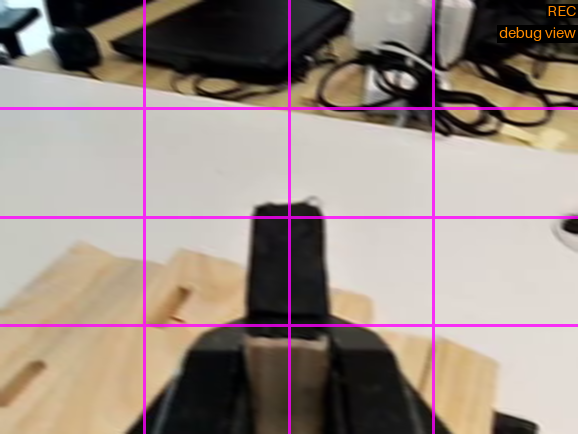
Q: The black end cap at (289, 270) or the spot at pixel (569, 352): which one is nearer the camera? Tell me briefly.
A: The black end cap at (289, 270) is nearer the lens.
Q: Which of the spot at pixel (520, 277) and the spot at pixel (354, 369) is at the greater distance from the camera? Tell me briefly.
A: I think the spot at pixel (520, 277).
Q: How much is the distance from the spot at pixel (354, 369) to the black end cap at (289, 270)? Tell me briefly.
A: Roughly 2.0 cm.
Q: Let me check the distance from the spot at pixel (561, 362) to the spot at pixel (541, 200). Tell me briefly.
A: Around 16.8 cm.
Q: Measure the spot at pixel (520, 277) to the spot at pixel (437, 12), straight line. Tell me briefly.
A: Just about 34.8 cm.
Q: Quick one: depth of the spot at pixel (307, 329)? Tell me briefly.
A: It's about 7.2 cm away.
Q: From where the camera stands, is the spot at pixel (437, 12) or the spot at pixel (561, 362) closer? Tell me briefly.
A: The spot at pixel (561, 362) is nearer the lens.
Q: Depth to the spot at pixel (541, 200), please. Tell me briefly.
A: I'd estimate 39.5 cm.
